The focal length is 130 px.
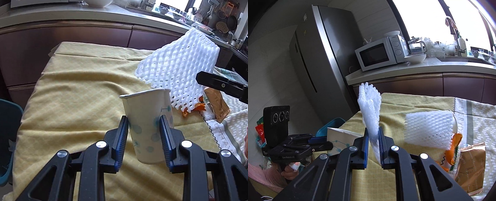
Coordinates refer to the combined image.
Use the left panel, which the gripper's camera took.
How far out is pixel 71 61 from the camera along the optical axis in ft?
1.014

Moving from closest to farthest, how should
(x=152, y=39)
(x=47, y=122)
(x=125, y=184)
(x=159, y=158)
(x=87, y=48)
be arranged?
(x=159, y=158) → (x=125, y=184) → (x=47, y=122) → (x=87, y=48) → (x=152, y=39)

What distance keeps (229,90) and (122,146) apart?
14.1cm

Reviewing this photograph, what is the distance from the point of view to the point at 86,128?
0.649ft

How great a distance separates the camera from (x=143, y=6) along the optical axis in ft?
3.133

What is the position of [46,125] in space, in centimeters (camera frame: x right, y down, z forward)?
(-12.3, 4.2, 18.1)

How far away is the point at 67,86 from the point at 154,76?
6.79 inches

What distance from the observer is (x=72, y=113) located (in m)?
0.211

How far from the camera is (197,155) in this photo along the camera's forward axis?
6.5 cm

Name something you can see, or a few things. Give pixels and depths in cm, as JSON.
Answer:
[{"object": "yellow tablecloth", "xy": [73, 102], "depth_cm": 22.9}, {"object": "white paper cup", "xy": [148, 110], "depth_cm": 11.5}, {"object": "kitchen counter", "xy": [66, 13], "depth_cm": 42.8}]

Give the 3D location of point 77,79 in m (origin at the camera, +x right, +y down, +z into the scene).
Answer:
(-0.101, -0.043, 0.269)

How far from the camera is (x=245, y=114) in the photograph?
0.308 meters

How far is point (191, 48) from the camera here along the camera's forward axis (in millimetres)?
152

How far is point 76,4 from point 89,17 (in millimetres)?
229

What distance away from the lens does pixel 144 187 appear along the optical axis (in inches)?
5.92

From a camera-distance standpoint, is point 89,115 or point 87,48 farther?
point 87,48

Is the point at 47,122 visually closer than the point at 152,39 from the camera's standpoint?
Yes

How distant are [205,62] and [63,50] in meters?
0.356
